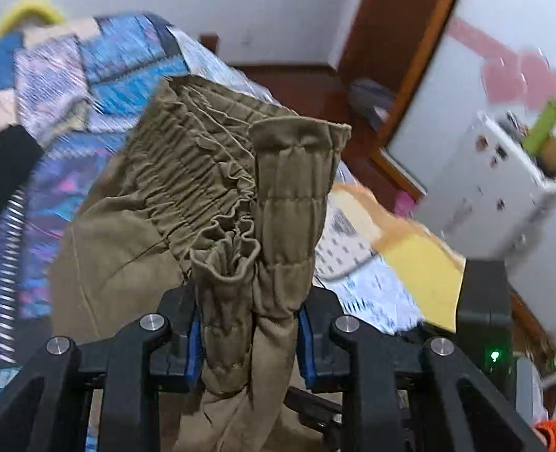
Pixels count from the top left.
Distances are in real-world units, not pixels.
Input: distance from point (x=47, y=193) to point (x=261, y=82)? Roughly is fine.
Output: about 1843 mm
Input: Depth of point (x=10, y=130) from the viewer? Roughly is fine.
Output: about 407 mm
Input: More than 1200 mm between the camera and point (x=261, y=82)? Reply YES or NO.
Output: YES
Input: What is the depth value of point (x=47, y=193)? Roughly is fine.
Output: about 292 mm
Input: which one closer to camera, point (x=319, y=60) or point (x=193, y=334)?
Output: point (x=193, y=334)
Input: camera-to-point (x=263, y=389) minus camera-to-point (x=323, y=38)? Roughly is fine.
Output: about -1987 mm
